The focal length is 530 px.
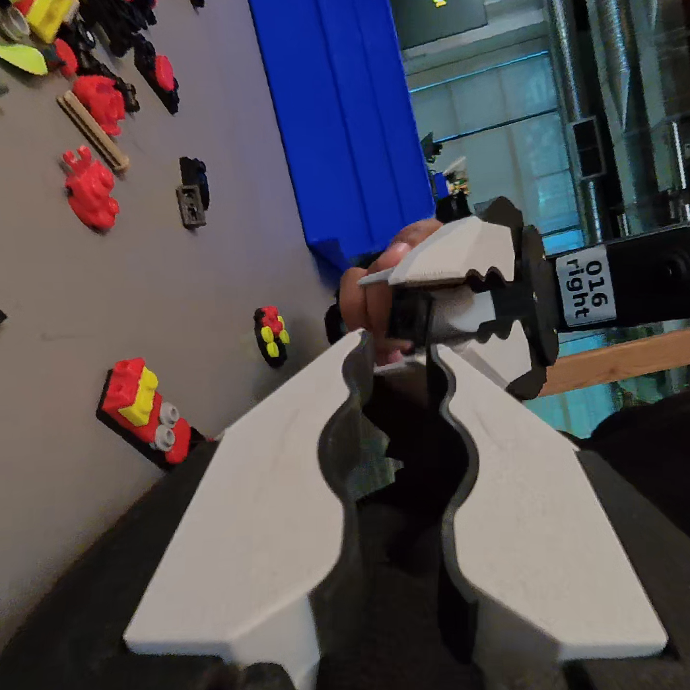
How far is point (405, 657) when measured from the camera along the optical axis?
0.651ft

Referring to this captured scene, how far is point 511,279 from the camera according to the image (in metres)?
0.231

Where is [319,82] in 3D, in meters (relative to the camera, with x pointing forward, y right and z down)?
(0.424, -0.014, -0.192)

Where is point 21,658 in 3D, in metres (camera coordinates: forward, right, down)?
(0.064, -0.037, 0.037)

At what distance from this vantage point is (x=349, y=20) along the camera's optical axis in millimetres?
415

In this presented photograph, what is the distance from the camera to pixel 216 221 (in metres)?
0.263

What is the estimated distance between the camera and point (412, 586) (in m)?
0.255

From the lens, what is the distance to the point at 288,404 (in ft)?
0.351

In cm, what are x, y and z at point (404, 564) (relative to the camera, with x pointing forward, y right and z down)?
(28.7, 3.5, 12.5)

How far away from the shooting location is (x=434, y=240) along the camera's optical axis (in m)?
0.187

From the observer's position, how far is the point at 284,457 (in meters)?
0.093

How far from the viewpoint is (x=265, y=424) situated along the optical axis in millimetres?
102
